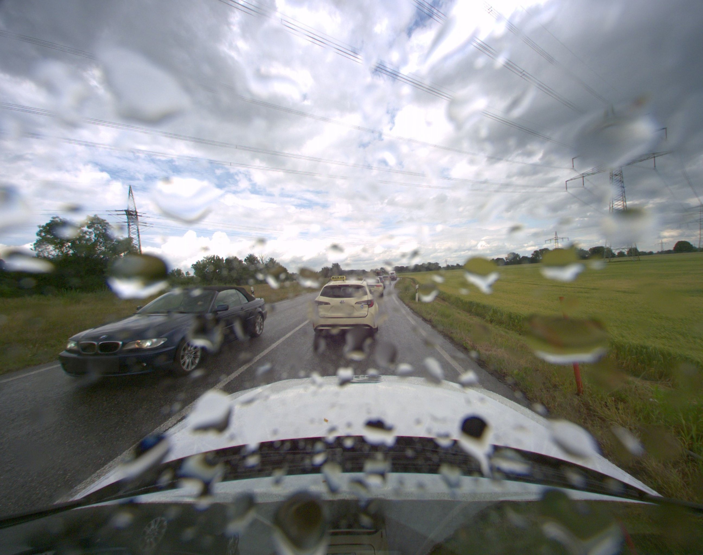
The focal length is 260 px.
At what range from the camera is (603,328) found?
8078 millimetres

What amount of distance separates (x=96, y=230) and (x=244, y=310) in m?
53.8

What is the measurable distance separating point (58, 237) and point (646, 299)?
212ft

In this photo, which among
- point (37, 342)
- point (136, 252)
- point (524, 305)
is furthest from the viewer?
point (136, 252)

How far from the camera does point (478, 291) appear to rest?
24860 millimetres

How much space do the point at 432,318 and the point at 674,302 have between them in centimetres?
1420

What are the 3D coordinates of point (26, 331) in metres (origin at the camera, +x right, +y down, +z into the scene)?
(-13.01, 2.14, 10.37)

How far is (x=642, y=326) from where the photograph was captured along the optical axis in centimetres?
822

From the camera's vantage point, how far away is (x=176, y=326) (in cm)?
463

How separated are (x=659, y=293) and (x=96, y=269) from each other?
64433 mm

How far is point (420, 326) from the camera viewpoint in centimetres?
792

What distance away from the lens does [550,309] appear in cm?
1292

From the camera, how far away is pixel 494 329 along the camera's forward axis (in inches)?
314

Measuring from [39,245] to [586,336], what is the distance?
6225 cm

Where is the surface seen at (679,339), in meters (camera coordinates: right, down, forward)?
(8.55, 1.65, 6.95)

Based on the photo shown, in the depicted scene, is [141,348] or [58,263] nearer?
[141,348]

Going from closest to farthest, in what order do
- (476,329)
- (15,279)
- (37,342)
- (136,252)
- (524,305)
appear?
(476,329) → (37,342) → (524,305) → (15,279) → (136,252)

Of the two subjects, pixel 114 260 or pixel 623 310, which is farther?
pixel 114 260

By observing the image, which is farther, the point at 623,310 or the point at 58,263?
the point at 58,263

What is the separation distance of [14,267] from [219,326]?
56523 millimetres

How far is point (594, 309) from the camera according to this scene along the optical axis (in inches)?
475

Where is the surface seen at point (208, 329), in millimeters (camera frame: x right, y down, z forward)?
(-2794, 1002, 4981)

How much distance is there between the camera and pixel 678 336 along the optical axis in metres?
7.18
